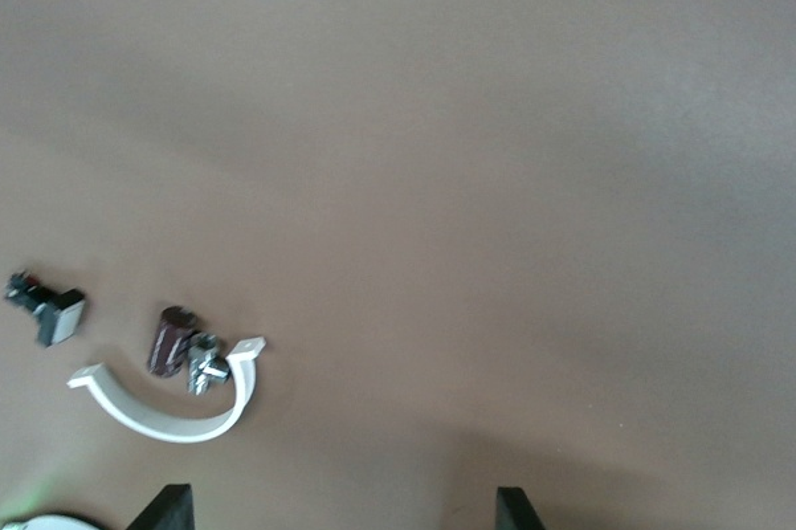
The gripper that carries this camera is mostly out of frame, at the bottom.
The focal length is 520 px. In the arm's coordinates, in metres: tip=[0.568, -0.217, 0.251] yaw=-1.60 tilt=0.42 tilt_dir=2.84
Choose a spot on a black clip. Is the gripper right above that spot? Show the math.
Black clip: at (45, 305)
Going straight down, the gripper lands at: (402, 241)
Error right in the image ≈ -0.301 m
Error up in the image ≈ -0.056 m
Image right, in the arm's axes = (cos(yaw), sin(yaw)) = (cos(-1.60), sin(-1.60)) = (-0.029, -1.000)
Image up, in the arm's axes = (-sin(yaw), cos(yaw)) = (1.000, -0.029)
Move = error right × image right + error up × image up = -0.301 × (-0.029, -1.000) + (-0.056) × (1.000, -0.029) = (-0.047, 0.303) m
Target = tip + move = (0.568, -0.217) + (-0.047, 0.303) = (0.521, 0.086) m
Length of the move = √((-0.047)² + 0.303²) = 0.307 m
Lined up (within 0.02 m)? 0.307 ≥ 0.02, so no
